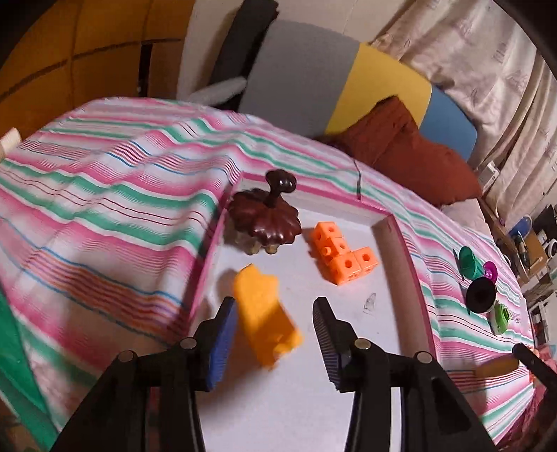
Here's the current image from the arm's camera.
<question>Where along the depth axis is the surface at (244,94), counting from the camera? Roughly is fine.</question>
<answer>79cm</answer>
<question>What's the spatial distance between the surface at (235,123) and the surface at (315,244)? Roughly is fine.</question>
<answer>27cm</answer>
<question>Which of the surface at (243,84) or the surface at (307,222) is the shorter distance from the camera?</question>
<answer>the surface at (307,222)</answer>
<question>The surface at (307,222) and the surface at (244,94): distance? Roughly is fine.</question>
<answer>81cm</answer>
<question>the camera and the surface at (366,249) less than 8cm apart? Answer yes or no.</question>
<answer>no</answer>
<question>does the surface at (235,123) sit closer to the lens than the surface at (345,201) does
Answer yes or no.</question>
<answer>no</answer>
